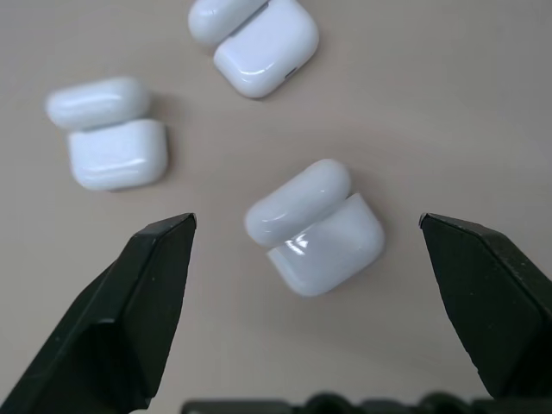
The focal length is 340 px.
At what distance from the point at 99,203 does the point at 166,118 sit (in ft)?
0.169

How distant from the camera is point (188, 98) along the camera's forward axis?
0.530ft

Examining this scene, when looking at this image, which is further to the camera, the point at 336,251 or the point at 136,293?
the point at 336,251

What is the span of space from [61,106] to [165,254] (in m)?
0.113

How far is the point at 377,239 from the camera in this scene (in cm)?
13.4

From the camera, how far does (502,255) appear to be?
69 millimetres

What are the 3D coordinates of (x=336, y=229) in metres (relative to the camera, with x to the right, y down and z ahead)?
(0.025, 0.007, 0.134)

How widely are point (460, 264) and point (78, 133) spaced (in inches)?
6.25

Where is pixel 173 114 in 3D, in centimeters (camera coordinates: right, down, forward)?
(-4.8, -4.7, 16.2)

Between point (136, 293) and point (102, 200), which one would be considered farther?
point (102, 200)

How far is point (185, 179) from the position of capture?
0.157m

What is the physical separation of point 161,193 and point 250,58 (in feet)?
0.236

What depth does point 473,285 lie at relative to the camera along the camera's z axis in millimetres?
75

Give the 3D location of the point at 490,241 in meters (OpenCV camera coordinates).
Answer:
(0.047, 0.006, 0.073)

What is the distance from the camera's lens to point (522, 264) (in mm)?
67

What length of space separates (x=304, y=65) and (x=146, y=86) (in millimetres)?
73

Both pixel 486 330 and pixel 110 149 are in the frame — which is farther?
pixel 110 149

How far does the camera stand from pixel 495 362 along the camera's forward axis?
6.8cm

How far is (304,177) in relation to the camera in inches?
5.23

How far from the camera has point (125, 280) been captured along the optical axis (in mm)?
64
